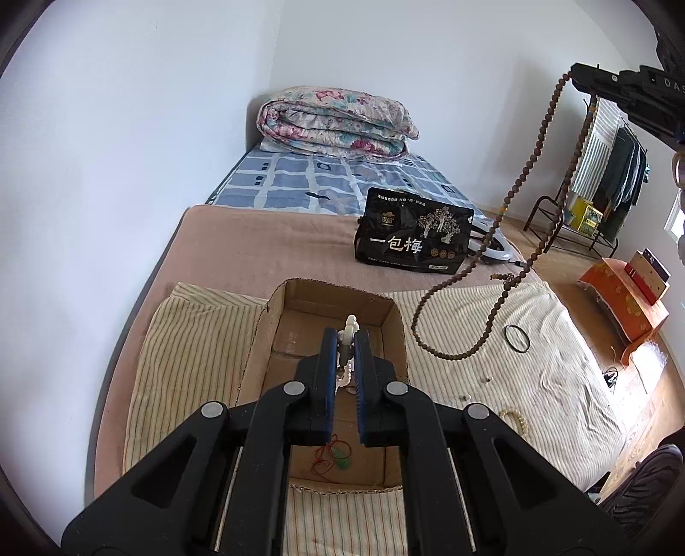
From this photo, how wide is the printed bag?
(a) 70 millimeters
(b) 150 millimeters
b
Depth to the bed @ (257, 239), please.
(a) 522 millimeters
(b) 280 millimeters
a
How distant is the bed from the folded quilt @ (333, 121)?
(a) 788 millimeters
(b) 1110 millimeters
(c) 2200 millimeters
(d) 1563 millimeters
a
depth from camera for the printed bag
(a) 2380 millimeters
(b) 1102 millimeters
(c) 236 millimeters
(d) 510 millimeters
d
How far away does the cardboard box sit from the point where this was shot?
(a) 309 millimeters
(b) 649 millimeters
a
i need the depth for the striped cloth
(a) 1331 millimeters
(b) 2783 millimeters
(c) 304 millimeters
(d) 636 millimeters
c
